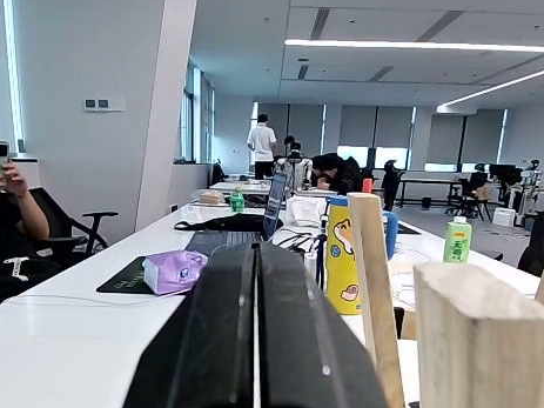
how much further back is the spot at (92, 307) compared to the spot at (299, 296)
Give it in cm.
~51.6 cm.
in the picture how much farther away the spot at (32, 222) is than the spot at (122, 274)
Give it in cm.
~52.7 cm.
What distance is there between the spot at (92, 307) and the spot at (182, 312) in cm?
~61.9 cm.
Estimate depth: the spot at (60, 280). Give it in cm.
~71.1 cm.
